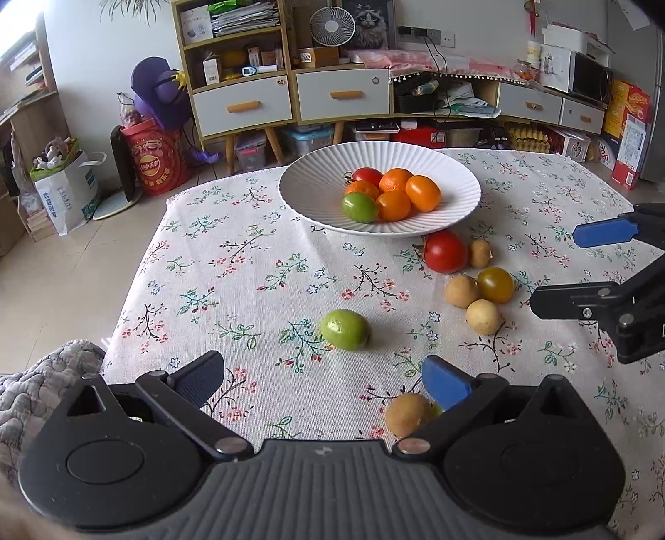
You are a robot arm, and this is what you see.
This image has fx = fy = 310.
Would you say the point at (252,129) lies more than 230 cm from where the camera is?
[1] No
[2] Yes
[1] No
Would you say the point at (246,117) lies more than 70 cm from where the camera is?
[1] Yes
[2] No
[1] Yes
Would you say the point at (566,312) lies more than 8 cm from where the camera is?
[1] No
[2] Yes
[2] Yes
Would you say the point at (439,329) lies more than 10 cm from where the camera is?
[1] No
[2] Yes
[2] Yes
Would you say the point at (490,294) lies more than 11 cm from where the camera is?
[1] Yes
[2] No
[1] Yes
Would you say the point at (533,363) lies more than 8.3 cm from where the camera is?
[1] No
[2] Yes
[2] Yes
